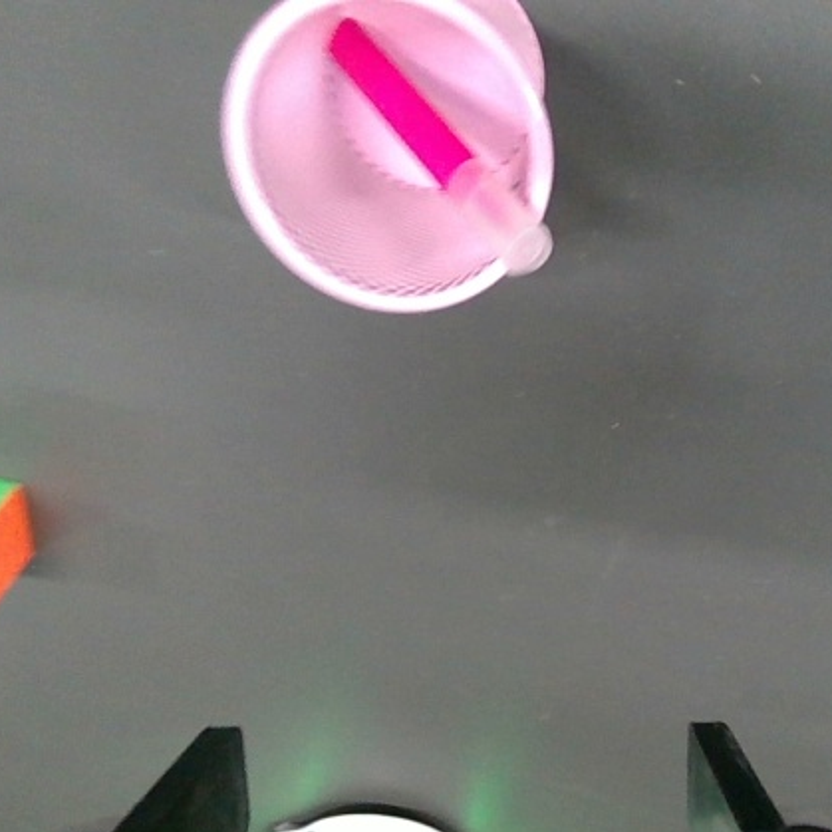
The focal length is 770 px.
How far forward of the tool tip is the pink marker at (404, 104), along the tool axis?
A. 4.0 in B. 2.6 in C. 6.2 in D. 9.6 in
A. 4.0 in

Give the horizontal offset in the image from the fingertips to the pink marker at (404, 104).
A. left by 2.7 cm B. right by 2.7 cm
A. left by 2.7 cm

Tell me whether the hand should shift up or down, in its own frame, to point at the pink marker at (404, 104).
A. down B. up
B. up

